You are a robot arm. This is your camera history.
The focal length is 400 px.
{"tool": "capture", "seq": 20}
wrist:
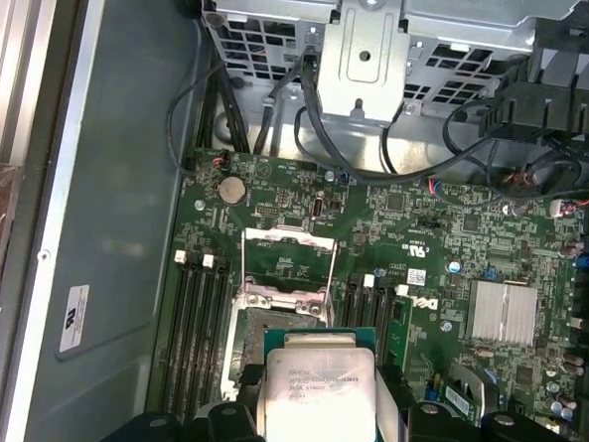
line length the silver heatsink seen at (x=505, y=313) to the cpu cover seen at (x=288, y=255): 0.16 m.
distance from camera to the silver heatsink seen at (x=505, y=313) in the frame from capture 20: 0.28 m.
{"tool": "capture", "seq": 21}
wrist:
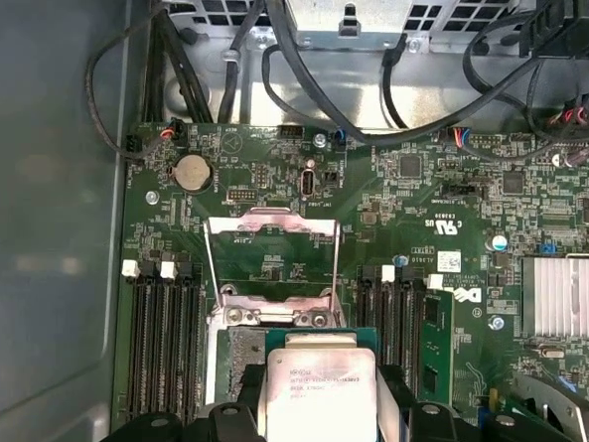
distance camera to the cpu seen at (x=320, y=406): 0.15 m.
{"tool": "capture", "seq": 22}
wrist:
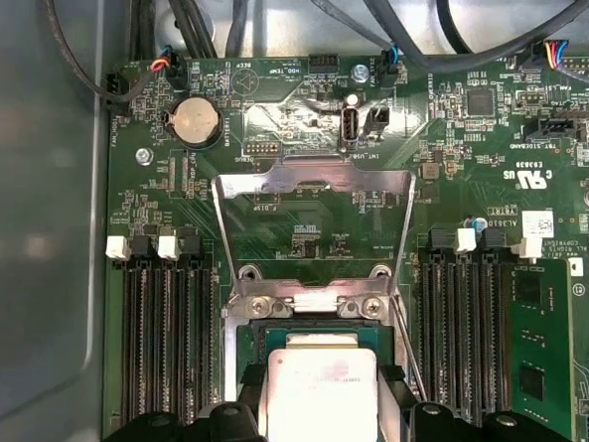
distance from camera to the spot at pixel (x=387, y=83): 0.17 m.
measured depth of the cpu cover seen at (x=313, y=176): 0.17 m.
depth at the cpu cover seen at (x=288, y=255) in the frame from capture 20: 0.29 m.
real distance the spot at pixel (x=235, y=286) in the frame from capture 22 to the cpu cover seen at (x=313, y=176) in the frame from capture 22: 0.06 m.
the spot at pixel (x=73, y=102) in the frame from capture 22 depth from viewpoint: 0.15 m.
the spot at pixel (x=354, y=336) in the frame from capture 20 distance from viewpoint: 0.16 m.
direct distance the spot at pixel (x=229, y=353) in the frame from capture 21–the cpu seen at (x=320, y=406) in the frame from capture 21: 0.08 m.
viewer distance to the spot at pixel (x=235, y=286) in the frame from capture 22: 0.17 m.
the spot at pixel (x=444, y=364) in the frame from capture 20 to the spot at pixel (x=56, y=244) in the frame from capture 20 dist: 0.26 m.
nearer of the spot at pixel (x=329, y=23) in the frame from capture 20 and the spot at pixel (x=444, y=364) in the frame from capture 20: The spot at pixel (x=329, y=23) in the frame from capture 20.
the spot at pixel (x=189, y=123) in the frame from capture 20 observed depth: 0.31 m.
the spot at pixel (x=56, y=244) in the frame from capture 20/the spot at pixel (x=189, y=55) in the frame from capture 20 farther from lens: The spot at pixel (x=189, y=55) in the frame from capture 20.
